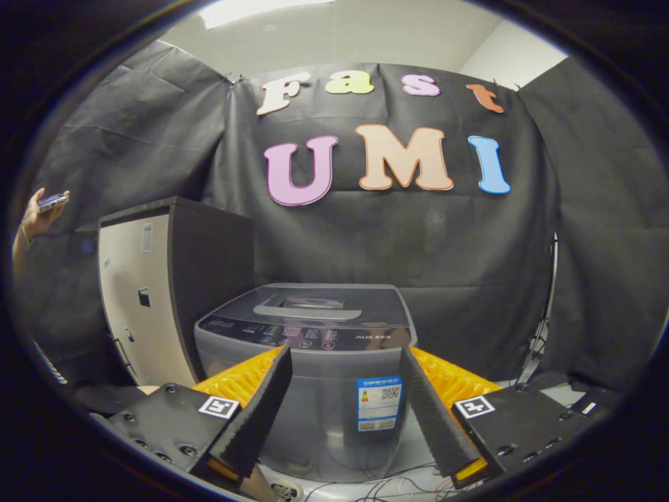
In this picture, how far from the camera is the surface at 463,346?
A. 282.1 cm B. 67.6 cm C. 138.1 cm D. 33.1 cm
B
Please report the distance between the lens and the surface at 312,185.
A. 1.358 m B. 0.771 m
B
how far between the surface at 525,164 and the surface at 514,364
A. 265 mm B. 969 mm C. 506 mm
B
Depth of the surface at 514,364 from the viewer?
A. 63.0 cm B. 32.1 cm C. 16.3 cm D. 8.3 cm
A
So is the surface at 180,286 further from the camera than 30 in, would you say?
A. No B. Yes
A
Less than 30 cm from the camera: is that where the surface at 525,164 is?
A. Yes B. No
B
